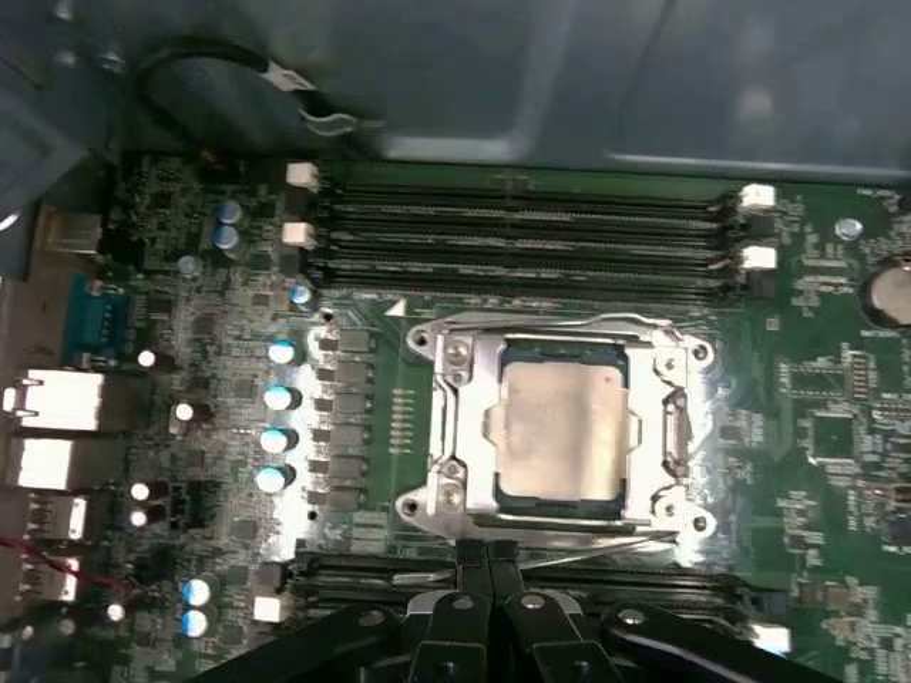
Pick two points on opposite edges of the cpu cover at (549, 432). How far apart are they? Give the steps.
True size ≈ 8.5 cm
Opposite edges: (430, 432), (692, 432)
Size in pixels = 692 - 430 = 262 px
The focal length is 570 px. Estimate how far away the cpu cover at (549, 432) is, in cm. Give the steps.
Depth = focal length · true size / size in pixels = 570 · 8.5 / 262 = 18.5 cm
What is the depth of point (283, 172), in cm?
20.0
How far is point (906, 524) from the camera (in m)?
0.182
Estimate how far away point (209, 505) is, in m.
0.185
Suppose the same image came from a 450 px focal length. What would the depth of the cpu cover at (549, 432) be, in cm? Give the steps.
Depth = focal length · true size / size in pixels = 450 · 8.5 / 262 = 14.6 cm
